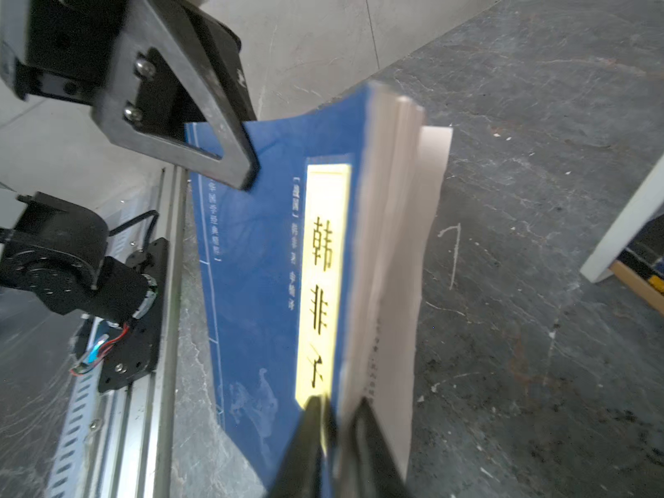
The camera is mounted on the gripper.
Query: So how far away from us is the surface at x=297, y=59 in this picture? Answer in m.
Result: The depth is 0.521 m.
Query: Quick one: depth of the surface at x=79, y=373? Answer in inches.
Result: It's roughly 13.5 in from the lens.
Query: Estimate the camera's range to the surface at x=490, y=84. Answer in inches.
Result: Roughly 14.7 in.
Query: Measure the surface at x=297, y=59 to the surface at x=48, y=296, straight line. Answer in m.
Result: I get 0.493 m.
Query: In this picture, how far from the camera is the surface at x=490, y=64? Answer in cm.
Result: 39.6 cm.
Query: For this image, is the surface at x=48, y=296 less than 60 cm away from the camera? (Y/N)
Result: Y
